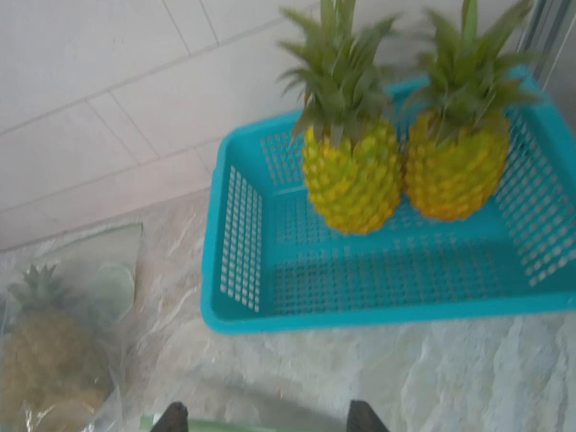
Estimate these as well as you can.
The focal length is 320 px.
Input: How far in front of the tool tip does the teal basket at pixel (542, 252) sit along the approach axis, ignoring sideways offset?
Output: That'd be 8.5in.
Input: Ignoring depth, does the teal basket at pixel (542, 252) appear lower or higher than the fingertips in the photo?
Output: The teal basket at pixel (542, 252) is higher in the photo.
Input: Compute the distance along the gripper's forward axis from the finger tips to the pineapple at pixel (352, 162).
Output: About 9.7in, forward only.
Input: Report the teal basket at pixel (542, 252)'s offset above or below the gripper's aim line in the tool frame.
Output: Go 2.8in down.
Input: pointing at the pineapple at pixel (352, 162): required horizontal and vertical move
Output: About 3.2in right and 0.1in up.
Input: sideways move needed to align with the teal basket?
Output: Should be 10.6in right.
